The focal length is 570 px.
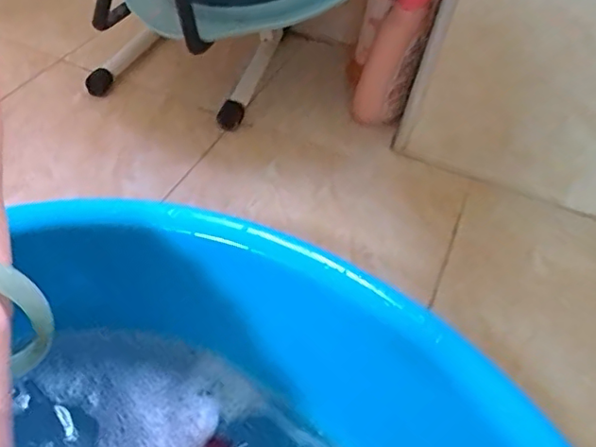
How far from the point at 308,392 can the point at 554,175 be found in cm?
44.9

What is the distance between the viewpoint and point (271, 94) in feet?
2.613

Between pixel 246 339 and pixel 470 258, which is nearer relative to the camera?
pixel 246 339

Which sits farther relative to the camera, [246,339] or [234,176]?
[234,176]

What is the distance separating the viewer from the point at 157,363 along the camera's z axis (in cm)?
41.0

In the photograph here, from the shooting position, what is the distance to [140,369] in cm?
40.5

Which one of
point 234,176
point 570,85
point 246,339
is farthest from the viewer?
point 234,176

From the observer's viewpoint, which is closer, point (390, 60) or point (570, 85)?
point (570, 85)

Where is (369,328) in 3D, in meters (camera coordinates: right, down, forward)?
(0.040, 0.062, 0.359)

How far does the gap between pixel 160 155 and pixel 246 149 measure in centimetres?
11.0

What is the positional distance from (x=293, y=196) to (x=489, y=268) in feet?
0.722

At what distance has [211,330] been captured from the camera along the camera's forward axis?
1.385ft

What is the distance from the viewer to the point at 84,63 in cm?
82.8

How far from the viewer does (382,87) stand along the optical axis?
777 mm

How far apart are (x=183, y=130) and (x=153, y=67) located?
135mm

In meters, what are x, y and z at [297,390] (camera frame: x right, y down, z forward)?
(-0.003, 0.115, 0.410)

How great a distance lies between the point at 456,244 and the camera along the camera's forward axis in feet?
2.186

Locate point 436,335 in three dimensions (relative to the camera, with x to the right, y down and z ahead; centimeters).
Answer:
(7.6, 6.3, 34.9)

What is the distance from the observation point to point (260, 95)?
30.89 inches

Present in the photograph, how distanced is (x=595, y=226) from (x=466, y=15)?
0.272 m

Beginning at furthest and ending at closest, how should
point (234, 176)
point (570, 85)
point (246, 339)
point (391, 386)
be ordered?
1. point (234, 176)
2. point (570, 85)
3. point (246, 339)
4. point (391, 386)

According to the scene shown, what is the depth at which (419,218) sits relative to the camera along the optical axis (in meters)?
0.681

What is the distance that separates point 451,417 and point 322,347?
86 mm
